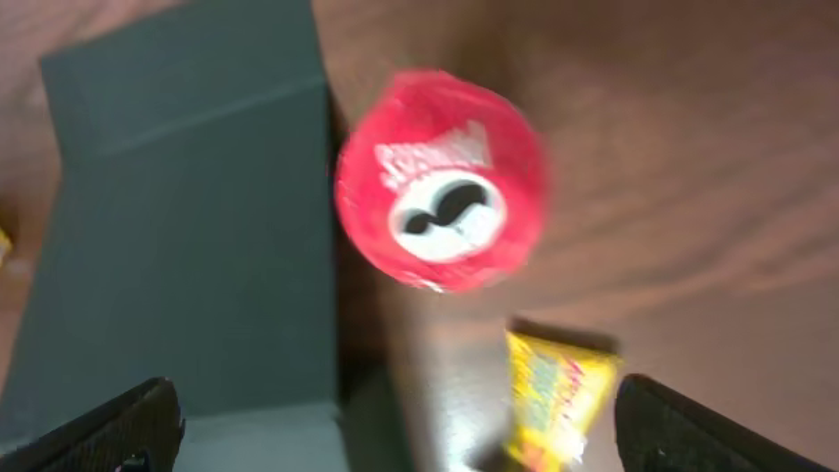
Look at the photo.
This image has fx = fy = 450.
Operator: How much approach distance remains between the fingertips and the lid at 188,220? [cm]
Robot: I'd say 16.1 centimeters.
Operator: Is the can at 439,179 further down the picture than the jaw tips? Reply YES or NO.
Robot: NO.
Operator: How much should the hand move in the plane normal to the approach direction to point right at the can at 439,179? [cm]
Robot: Move 1.7 centimeters right and 2.7 centimeters up.
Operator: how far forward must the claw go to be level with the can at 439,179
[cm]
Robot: About 7.9 centimeters, forward only.
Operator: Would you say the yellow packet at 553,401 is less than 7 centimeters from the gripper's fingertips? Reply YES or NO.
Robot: NO
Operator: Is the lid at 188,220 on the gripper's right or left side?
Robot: Left.
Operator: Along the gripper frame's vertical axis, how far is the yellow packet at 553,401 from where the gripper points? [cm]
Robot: Shift 9.0 centimeters down.
